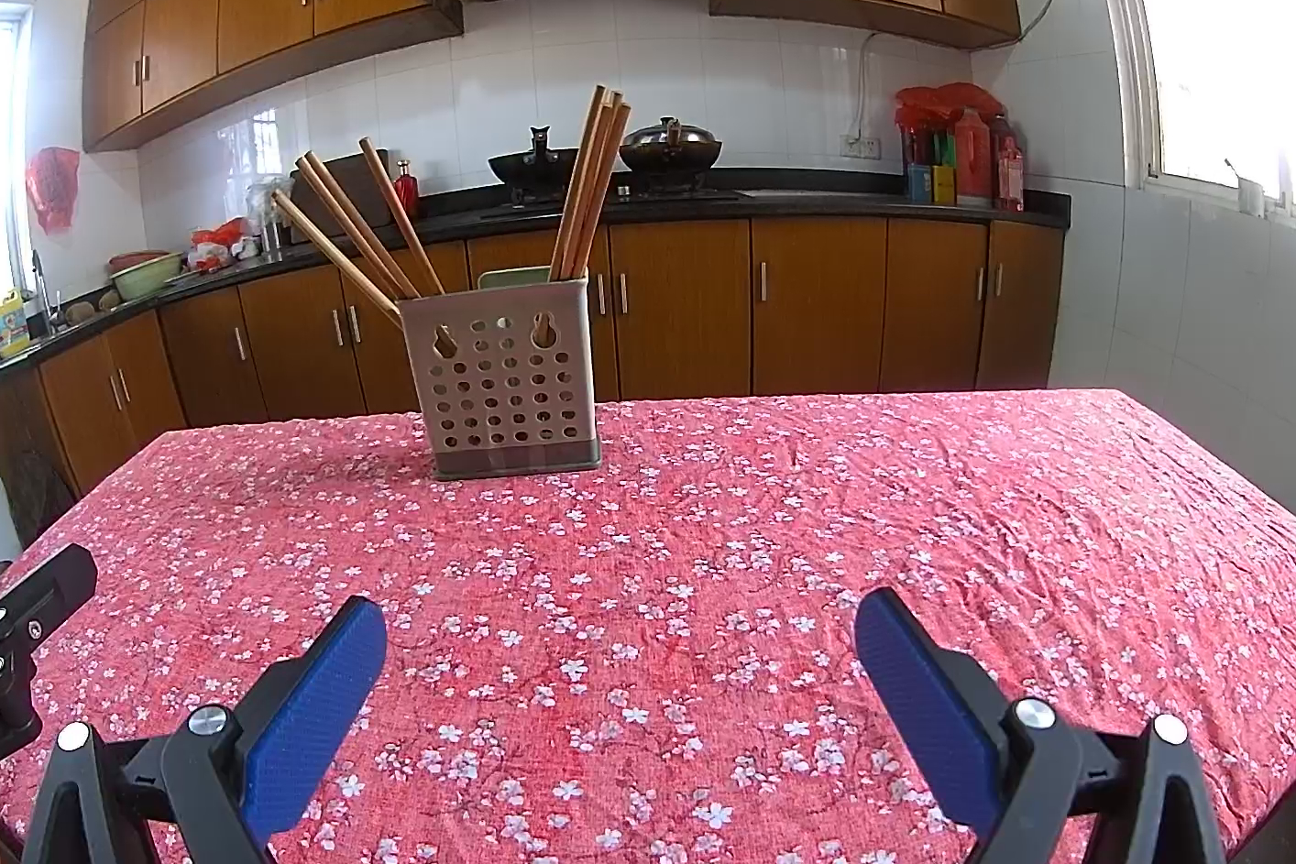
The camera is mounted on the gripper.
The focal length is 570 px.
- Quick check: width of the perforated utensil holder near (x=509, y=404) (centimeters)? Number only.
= 12.5
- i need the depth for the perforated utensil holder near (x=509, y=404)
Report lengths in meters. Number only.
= 0.390
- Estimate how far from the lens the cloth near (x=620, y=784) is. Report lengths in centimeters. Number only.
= 18.6
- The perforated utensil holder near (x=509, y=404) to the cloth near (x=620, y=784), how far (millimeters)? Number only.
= 267
